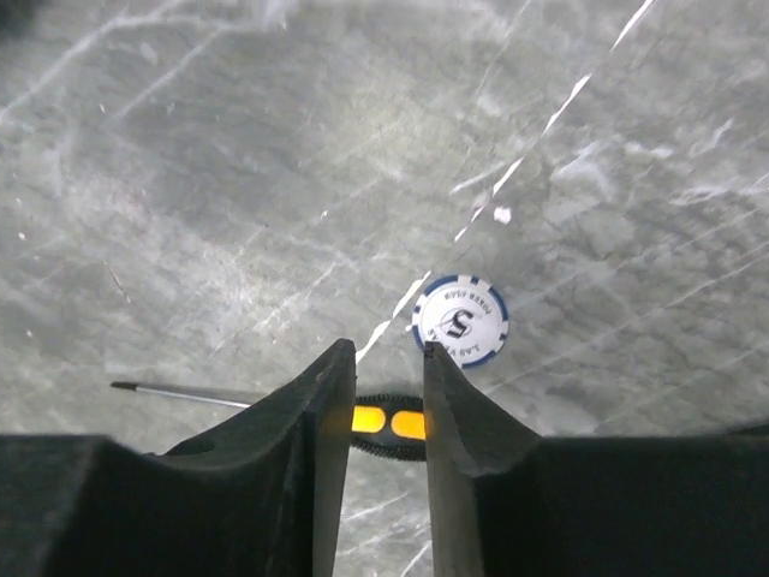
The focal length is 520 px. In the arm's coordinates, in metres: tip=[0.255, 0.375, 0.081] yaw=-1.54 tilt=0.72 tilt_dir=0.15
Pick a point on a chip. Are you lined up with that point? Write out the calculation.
Chip: pixel (459, 315)
Where the gripper would land if it went straight down: (411, 304)
Gap right in the image ≈ 0.020 m
Gap up in the image ≈ -0.005 m
Image right, in the arm's axes = (cos(yaw), sin(yaw)) = (cos(-1.54), sin(-1.54)) = (0.031, -1.000)
Image up, in the arm's axes = (-sin(yaw), cos(yaw)) = (1.000, 0.031)
Move = gap right × image right + gap up × image up = 0.020 × (0.031, -1.000) + (-0.005) × (1.000, 0.031) = (-0.004, -0.020) m
Target = tip + move = (0.255, 0.375) + (-0.004, -0.020) = (0.251, 0.355) m
Distance to move = √((-0.004)² + (-0.020)²) = 0.02040 m
Lined up (within 0.02 m)? 0.02040 ≥ 0.02, so no
